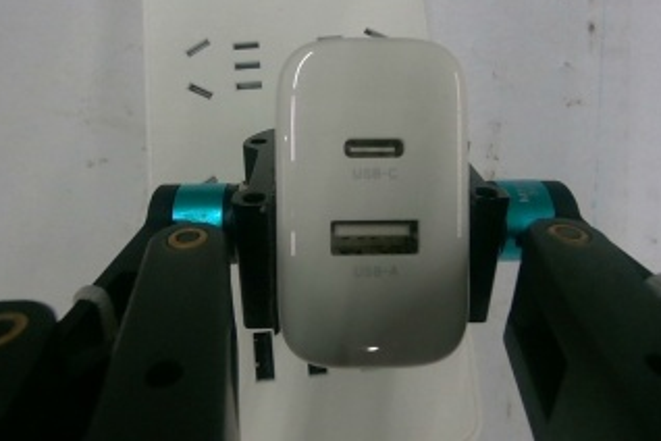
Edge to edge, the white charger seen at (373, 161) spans 3 centimetres.
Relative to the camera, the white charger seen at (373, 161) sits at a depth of 8 centimetres.
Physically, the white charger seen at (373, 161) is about 6 centimetres in length.
